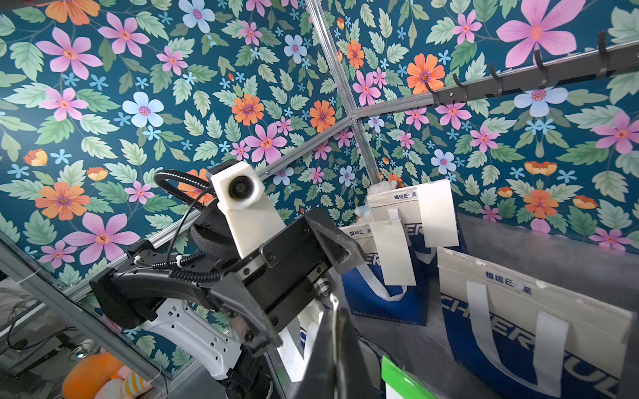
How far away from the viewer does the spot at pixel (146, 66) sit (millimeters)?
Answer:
609 millimeters
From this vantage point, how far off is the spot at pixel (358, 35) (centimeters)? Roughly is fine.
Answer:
72 centimeters
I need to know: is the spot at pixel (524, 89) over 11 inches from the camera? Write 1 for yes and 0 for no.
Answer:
1
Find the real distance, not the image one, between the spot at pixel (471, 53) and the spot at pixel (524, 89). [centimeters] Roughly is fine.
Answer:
14 centimeters
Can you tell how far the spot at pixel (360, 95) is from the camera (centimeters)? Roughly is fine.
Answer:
85 centimeters
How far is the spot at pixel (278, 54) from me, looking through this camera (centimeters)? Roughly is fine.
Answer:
77 centimeters
